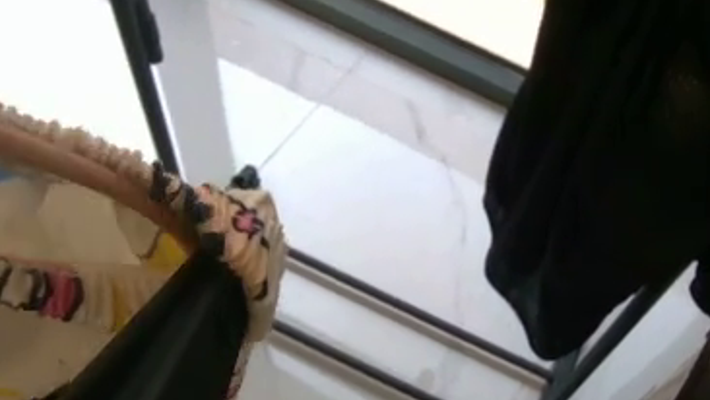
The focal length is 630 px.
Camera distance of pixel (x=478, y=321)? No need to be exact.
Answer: Roughly 1036 mm from the viewpoint.
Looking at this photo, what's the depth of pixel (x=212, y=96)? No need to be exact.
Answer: Pixel (x=212, y=96) sits about 1264 mm away.
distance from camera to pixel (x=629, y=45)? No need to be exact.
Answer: 468 mm, roughly.
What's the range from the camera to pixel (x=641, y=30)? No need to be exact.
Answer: 454 mm, roughly.
